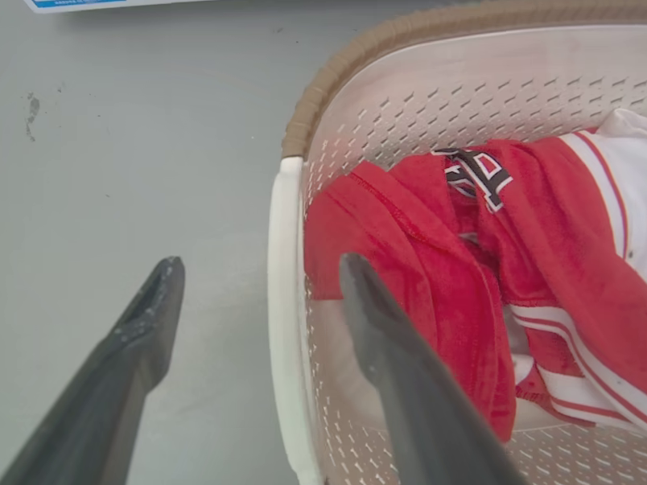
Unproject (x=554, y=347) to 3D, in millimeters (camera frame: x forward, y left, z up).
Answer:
(251, -136, -62)

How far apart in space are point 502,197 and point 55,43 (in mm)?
423

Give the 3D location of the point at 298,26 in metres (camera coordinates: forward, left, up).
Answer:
(0.358, 0.022, 0.197)

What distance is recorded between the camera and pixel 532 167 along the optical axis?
25.2cm

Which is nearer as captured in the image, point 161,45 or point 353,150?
point 353,150

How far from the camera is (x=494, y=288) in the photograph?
9.89 inches

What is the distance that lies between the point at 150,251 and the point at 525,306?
0.875ft

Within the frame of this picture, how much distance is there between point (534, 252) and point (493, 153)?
6.9 centimetres

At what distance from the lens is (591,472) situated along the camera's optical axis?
0.775 ft

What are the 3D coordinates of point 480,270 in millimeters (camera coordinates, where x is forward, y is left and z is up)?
(249, -93, -17)

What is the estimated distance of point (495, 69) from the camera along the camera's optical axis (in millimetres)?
222

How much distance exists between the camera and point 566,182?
0.801 ft

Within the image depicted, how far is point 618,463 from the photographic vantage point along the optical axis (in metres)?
0.24

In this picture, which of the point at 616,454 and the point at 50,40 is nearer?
the point at 616,454

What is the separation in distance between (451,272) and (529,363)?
77 millimetres

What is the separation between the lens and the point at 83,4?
29.8 centimetres

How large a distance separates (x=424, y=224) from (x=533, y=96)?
98 mm

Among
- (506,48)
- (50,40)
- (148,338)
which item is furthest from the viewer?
(50,40)

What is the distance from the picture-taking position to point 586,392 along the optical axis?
24.5 cm

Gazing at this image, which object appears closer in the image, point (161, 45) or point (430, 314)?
point (430, 314)

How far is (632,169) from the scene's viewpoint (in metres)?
0.26

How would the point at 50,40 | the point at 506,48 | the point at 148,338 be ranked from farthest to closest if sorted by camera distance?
1. the point at 50,40
2. the point at 506,48
3. the point at 148,338

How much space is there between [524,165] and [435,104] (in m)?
0.07
